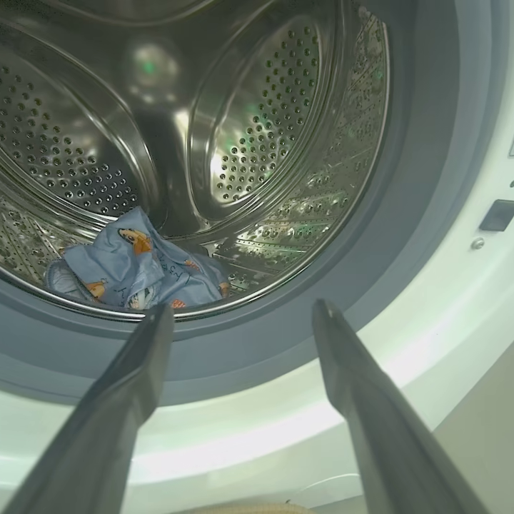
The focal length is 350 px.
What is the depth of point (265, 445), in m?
0.313
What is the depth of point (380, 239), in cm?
24.9
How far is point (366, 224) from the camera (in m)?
0.271
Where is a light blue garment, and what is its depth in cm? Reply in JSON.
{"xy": [130, 270], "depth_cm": 36.0}
